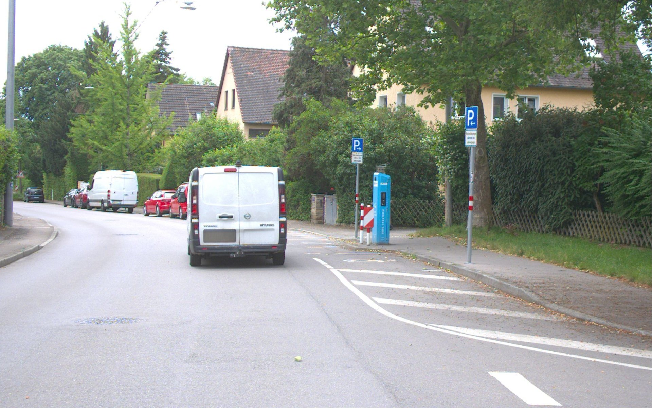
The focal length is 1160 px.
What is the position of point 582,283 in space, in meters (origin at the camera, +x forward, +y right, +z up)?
(18.08, 4.01, -1.29)

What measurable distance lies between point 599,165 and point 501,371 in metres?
20.3

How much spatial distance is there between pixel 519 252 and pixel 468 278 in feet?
15.9

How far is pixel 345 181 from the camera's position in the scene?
4407 centimetres

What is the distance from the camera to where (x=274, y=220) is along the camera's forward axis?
70.4 ft

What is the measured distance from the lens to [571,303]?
1560 centimetres

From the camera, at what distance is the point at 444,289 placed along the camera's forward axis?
59.8 feet

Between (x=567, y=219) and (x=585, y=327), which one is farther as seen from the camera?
(x=567, y=219)

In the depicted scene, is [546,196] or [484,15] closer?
[484,15]

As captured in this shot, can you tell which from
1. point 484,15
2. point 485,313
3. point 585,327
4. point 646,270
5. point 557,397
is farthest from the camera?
point 484,15

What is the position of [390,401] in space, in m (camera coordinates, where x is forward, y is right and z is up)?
(8.52, 0.49, -1.46)

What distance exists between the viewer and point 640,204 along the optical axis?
27.8 metres

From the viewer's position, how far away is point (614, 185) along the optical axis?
30468mm

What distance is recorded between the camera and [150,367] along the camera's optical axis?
32.7 feet

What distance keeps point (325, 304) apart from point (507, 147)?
18342mm

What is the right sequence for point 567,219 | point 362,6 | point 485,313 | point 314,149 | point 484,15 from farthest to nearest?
point 314,149 > point 567,219 > point 362,6 > point 484,15 > point 485,313

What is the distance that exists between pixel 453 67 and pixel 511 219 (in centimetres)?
546

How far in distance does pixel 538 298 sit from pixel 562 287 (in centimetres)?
142

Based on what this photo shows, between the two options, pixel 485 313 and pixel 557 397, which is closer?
pixel 557 397

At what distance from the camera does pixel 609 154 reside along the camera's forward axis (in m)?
29.0

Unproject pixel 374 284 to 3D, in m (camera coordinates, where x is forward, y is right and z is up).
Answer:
(18.90, 0.82, -1.36)

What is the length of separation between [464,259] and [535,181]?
869cm

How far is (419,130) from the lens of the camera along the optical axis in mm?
42668
